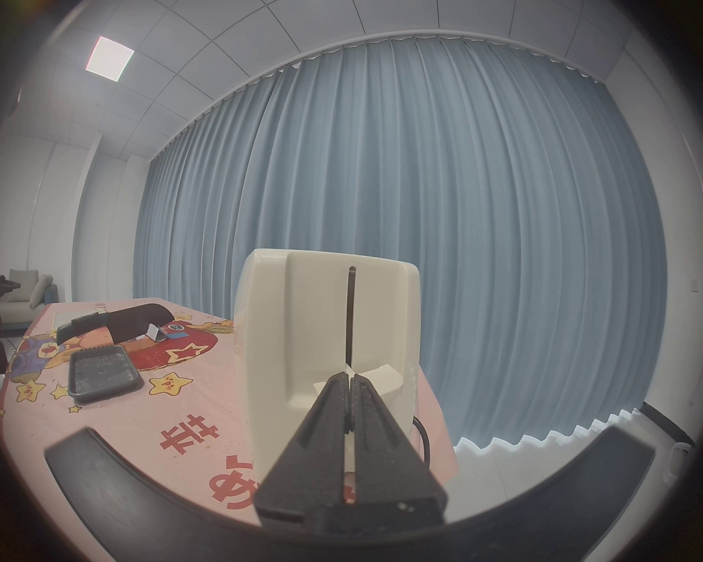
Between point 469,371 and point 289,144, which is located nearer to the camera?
point 469,371

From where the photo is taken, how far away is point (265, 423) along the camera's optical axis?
84 millimetres

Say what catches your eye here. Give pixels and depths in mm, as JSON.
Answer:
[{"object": "lever", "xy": [385, 378], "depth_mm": 111}]

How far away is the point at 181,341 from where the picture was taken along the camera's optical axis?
305 mm

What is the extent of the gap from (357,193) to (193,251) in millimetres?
1489

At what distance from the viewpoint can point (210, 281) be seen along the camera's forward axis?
4.089 feet

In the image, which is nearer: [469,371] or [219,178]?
[469,371]

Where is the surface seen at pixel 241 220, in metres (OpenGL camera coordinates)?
(-0.733, 0.397, -1.128)

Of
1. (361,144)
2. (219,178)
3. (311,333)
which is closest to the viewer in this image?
(311,333)

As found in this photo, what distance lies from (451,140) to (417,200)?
40.1 centimetres

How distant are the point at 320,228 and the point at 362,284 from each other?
918 mm

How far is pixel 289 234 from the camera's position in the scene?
1.031m

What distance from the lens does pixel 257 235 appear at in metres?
1.124

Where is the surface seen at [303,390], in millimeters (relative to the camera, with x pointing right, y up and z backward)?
(-26, -61, -95)

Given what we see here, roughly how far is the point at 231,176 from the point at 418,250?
4.778 feet

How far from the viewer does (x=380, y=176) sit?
0.940 m

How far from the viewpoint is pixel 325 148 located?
971 mm

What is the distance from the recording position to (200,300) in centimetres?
131.3
